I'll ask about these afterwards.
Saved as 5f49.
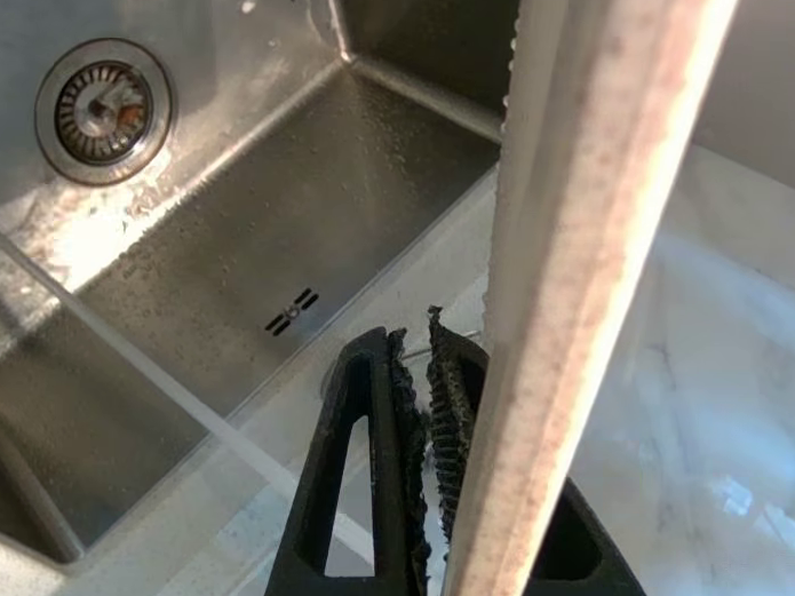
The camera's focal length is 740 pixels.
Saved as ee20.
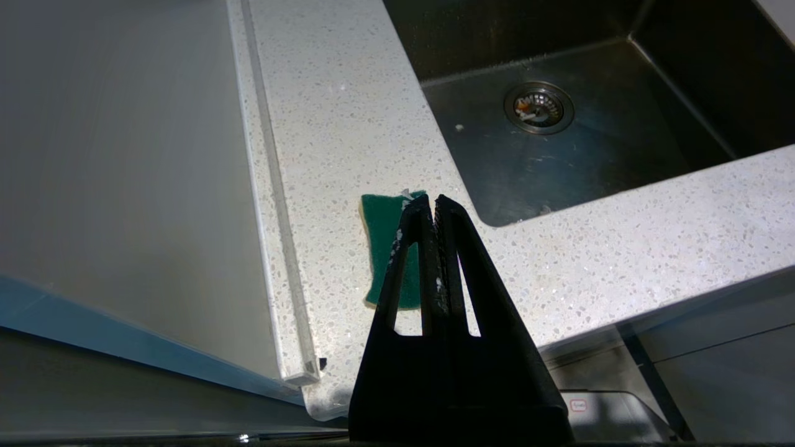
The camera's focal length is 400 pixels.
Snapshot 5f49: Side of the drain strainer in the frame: left.
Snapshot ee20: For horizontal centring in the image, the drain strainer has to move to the left.
